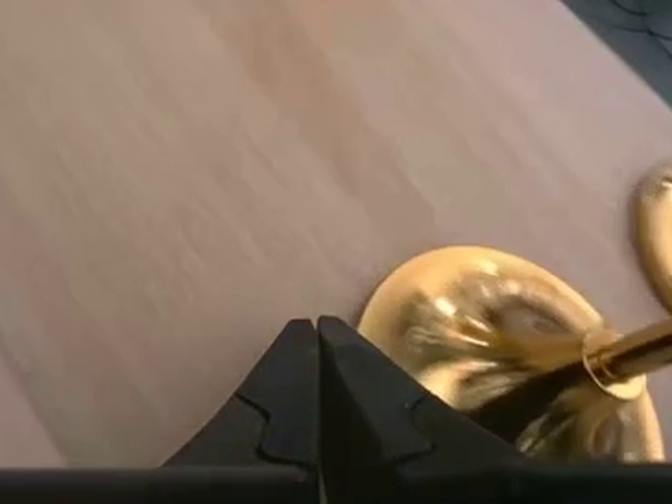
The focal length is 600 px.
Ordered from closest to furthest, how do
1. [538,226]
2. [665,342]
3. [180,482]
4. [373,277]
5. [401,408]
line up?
[180,482] < [401,408] < [665,342] < [373,277] < [538,226]

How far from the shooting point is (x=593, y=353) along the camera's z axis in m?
0.11

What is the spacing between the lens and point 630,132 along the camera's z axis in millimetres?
181

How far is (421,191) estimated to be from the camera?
0.466 feet

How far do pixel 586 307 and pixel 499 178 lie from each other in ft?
0.12

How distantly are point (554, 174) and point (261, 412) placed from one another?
0.12 metres

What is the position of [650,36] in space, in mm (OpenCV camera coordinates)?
(1081, -752, 2205)

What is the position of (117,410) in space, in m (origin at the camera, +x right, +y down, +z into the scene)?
(-0.036, 0.026, 0.096)

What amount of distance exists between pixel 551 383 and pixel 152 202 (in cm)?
8.2

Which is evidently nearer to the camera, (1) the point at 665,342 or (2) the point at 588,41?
(1) the point at 665,342

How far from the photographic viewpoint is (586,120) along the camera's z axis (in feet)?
0.58

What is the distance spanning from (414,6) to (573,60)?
52mm

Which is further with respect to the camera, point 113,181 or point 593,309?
point 593,309

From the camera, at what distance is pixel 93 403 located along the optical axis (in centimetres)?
9.5

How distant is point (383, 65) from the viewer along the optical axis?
15.6 centimetres

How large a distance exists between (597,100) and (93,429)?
16.2 centimetres

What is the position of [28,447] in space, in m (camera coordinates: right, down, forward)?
(-0.115, 0.074, 0.212)

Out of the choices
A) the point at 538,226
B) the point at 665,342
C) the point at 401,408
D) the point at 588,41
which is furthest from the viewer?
the point at 588,41

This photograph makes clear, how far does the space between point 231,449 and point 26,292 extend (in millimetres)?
58

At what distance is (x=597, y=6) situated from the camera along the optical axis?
2177 mm

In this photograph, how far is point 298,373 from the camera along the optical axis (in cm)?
8.0

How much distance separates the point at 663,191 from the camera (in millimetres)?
168
